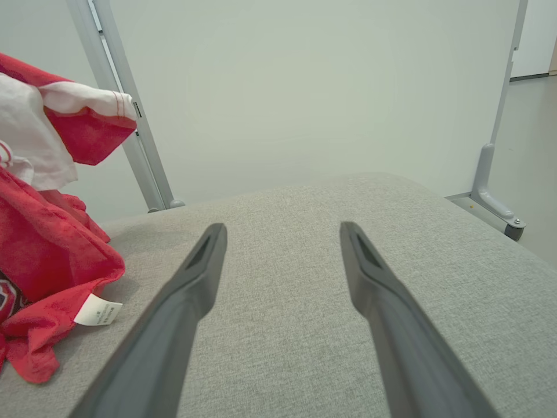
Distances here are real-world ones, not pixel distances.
the spot at (x=386, y=163) / the spot at (x=45, y=189) distance: 81.5 cm.
the spot at (x=485, y=191) camera distance: 93.8 cm.
estimated depth of the spot at (x=553, y=15): 225.7 cm.
straight-line distance the spot at (x=141, y=148) to the spot at (x=72, y=103): 47.4 cm.
camera range gap the spot at (x=386, y=163) over the spot at (x=45, y=189): 61.0 cm.
lens-to-spot at (x=115, y=74) distance: 61.7 cm.
the spot at (x=141, y=148) depth estimate: 69.8 cm.
the spot at (x=72, y=103) distance to camera: 25.2 cm.
